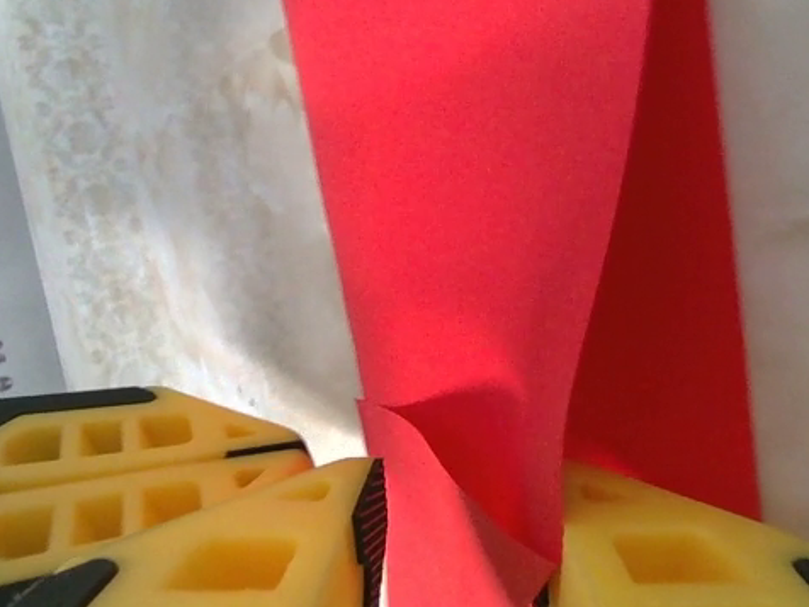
how far is the red paper @ (503, 7) in front of gripper along the direction its pointing
I need it in cm. Just the number. Answer: 3.5
From the hand camera, give the red paper @ (503, 7)'s vertical offset from the gripper centerline. I need it in cm. Just the number. Count down as positive. Answer: -6.0
Quick one: lateral offset from the jaws to the red paper @ (503, 7) in cm? Just the number. Count left as positive. Answer: -0.7
